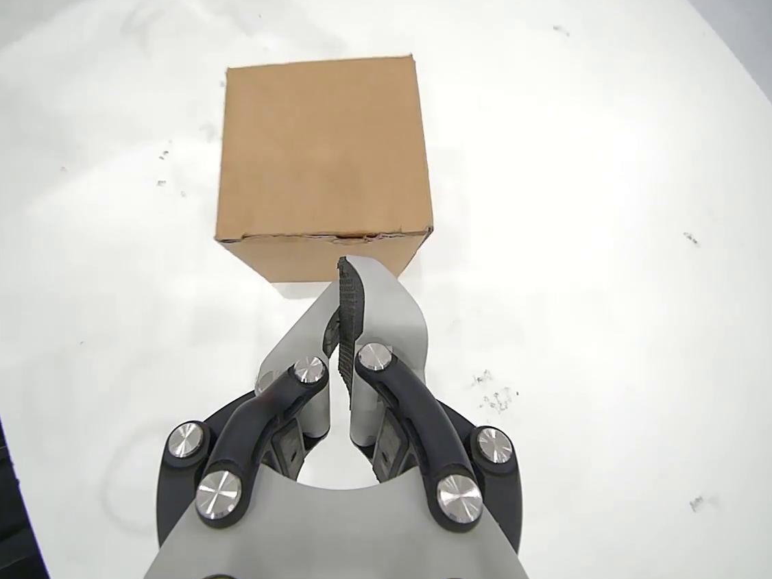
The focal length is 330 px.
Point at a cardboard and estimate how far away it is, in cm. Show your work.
Position in the image: (325, 159)
Opposite edges: (220, 177), (426, 164)
Apparent span = √((426 − 220)² + (177 − 164)²) = 206 px
Real span ≈ 8.1 cm
Distance from the camera = focal length × real span / apparent span = 330 × 8.1 / 206 = 13.0 cm
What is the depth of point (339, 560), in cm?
5.2
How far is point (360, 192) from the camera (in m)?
0.13
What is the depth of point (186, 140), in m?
0.22
